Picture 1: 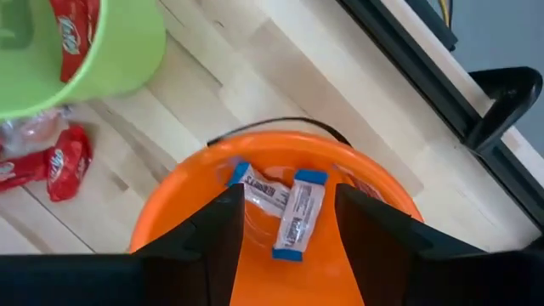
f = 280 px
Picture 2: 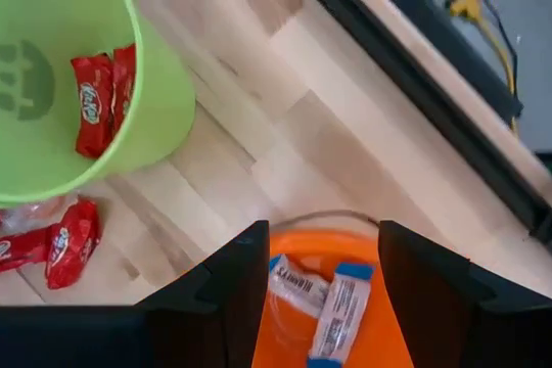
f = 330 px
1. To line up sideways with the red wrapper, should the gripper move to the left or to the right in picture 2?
Left
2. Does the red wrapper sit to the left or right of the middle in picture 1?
Left
